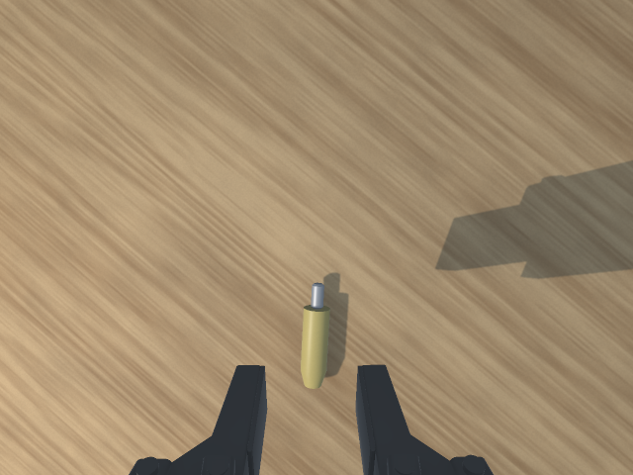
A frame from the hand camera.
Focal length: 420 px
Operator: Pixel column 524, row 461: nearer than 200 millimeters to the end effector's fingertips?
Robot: Yes.
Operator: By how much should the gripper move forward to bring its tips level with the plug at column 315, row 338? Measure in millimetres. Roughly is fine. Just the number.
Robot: 50
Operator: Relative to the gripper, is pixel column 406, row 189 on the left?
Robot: No.
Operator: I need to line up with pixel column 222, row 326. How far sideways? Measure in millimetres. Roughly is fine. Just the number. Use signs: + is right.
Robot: -42
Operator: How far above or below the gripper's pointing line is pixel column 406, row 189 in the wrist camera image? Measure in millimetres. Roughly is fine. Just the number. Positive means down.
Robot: -39
